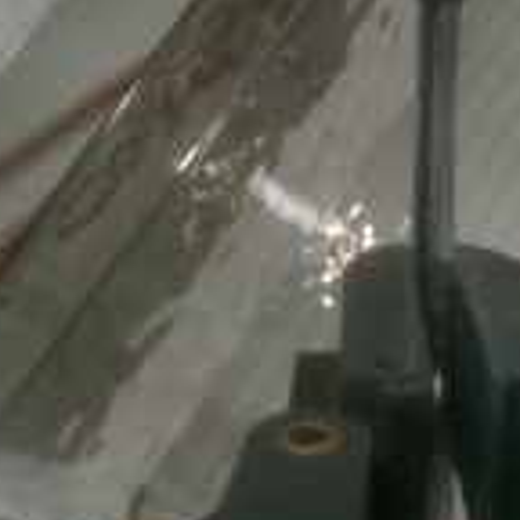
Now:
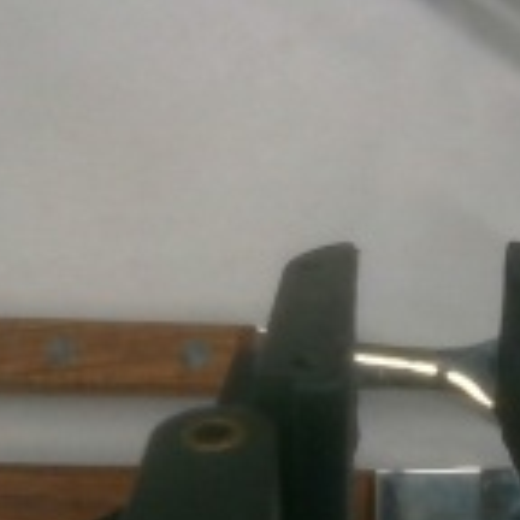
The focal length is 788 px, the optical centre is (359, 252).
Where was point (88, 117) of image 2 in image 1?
out of view
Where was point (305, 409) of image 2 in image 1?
on the gripper
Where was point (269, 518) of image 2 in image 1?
on the gripper
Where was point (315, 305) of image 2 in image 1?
on the gripper
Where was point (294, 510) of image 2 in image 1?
on the gripper
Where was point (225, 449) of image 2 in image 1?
on the gripper
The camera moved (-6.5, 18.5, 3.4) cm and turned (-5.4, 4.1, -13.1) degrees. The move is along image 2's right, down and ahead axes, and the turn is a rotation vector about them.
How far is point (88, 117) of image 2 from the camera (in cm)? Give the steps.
In image 1: out of view, so can't triangulate
Estimated depth ≈ 18.1 cm
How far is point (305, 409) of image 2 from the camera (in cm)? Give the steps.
In image 1: it moves with the camera, so can't triangulate
Estimated depth ≈ 7.3 cm
